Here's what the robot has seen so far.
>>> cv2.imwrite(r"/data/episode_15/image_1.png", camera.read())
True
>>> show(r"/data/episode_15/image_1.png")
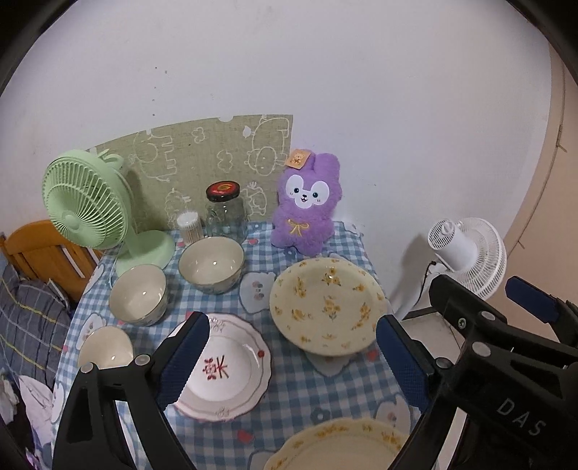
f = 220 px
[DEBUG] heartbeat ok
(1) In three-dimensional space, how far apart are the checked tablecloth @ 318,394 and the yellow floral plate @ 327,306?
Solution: 0.162 meters
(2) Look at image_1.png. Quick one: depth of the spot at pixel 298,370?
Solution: 0.306 meters
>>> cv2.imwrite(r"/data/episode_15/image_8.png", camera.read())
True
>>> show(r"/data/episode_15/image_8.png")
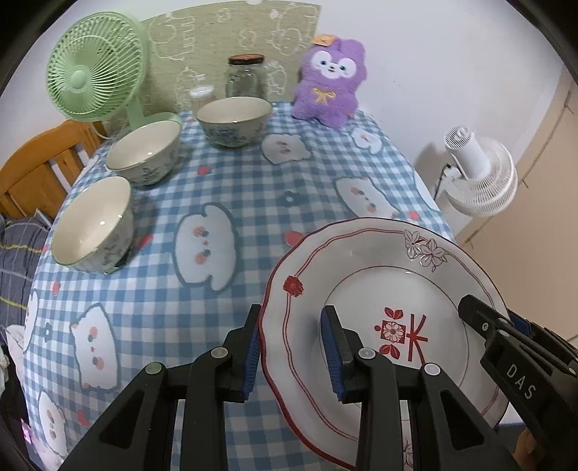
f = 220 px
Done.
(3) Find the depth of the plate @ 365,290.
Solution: 0.140 meters
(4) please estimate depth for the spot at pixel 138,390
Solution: 0.050 meters
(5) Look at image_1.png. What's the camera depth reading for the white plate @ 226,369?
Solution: 0.295 meters
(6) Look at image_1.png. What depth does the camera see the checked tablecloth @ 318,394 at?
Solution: 0.276 meters
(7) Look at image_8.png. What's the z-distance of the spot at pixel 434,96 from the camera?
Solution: 0.427 meters
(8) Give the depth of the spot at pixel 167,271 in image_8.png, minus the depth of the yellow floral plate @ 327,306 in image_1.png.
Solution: -0.175 meters
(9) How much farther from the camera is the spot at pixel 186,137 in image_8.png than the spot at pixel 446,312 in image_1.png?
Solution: 0.273 meters
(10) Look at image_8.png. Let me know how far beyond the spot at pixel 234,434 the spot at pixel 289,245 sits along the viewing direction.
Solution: 0.105 meters
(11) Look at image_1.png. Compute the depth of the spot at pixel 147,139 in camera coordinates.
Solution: 0.371 meters
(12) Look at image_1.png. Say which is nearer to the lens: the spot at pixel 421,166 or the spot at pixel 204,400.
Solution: the spot at pixel 204,400
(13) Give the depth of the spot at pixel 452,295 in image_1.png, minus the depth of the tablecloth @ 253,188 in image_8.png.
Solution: -0.205 meters
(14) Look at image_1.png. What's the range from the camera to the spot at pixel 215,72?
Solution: 0.307 meters
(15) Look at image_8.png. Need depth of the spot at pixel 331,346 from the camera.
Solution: 0.089 meters
